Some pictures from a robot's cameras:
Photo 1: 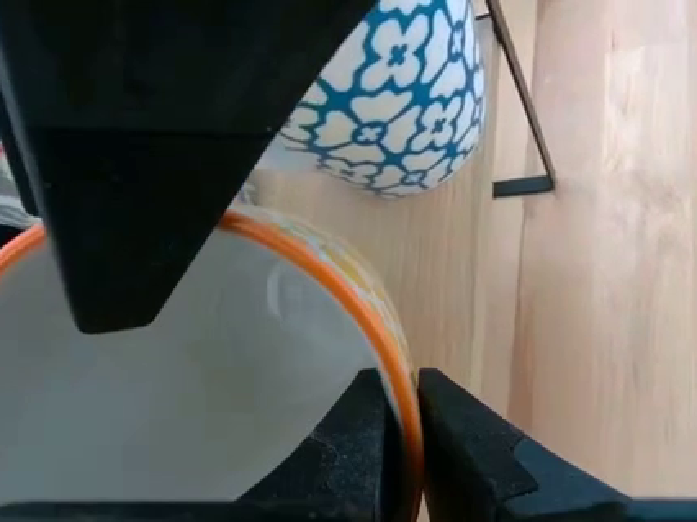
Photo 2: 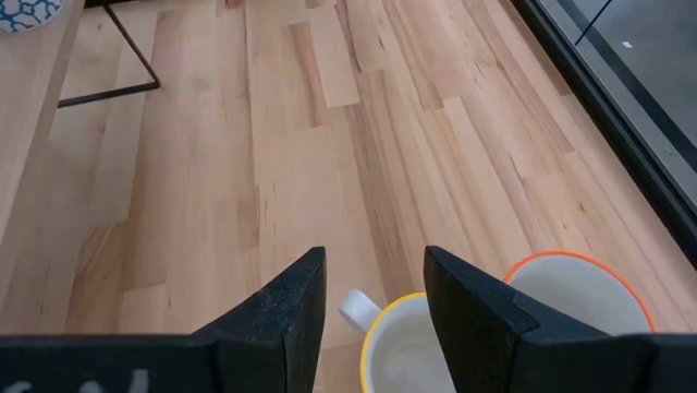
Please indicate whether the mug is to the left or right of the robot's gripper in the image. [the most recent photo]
Right

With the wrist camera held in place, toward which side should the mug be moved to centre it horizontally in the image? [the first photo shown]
Right

